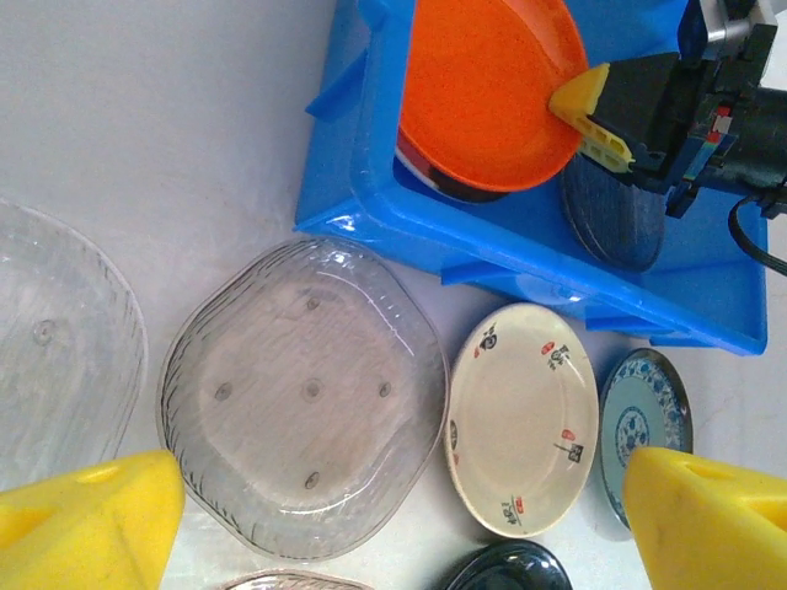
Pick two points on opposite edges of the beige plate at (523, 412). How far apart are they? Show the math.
Real size: about 14.9 cm
Edges: (509, 536), (537, 306)
Apparent size = sqrt((537 - 509)^2 + (536 - 306)^2) = 232 px
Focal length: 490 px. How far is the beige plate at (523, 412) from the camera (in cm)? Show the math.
Depth = focal length * real size / apparent size = 490 * 14.9 / 232 = 31.5 cm
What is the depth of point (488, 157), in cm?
28.1
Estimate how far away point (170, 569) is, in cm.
20.5
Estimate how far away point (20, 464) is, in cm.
18.0
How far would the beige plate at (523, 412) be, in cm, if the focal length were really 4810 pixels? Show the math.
Depth = focal length * real size / apparent size = 4810 * 14.9 / 232 = 308.9 cm
